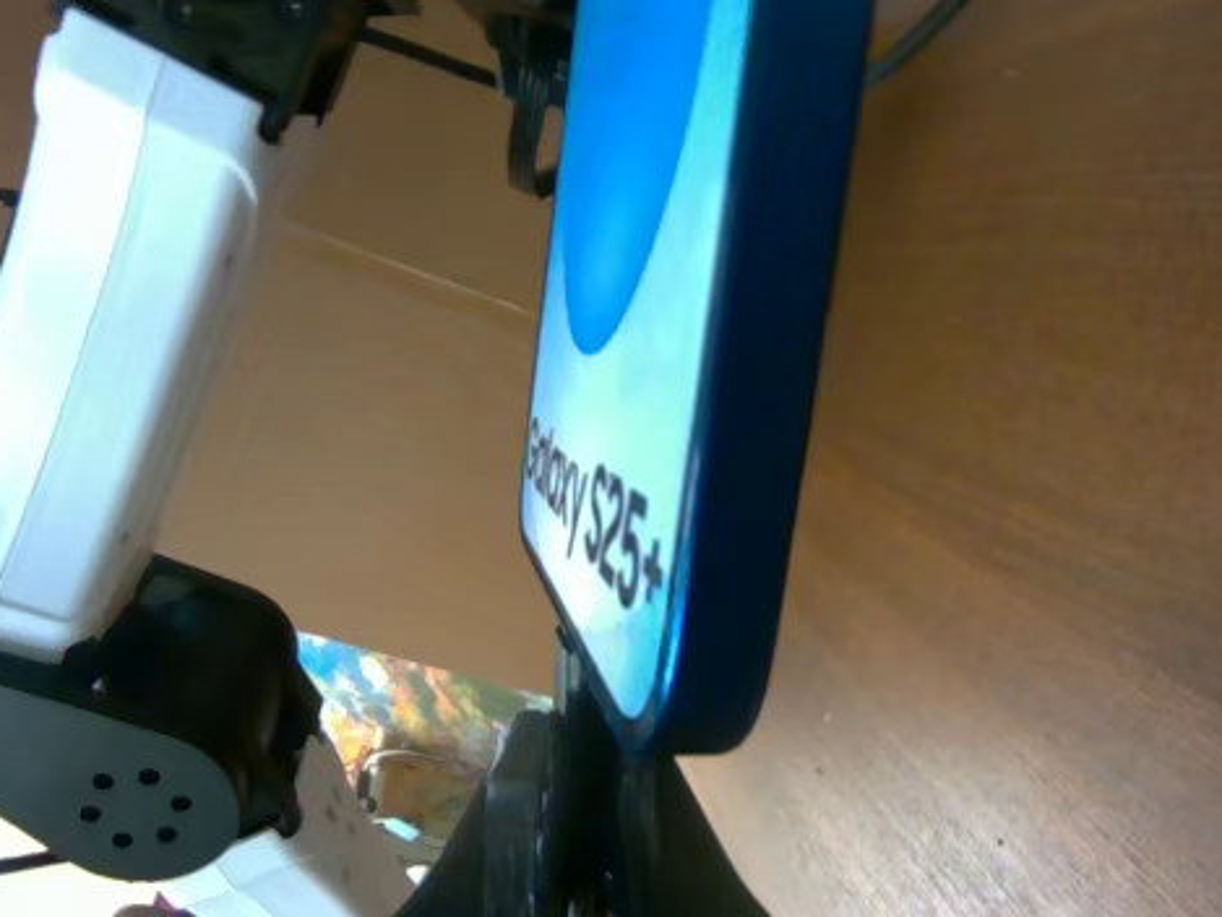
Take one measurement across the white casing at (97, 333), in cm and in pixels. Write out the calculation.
Real size ~ 17.7 cm
Opposite edges: (7, 650), (174, 63)
Apparent size = sqrt((174 - 7)**2 + (650 - 63)**2) = 610 px
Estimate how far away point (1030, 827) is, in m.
0.326
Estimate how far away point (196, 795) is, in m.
0.267
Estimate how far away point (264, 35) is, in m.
0.211
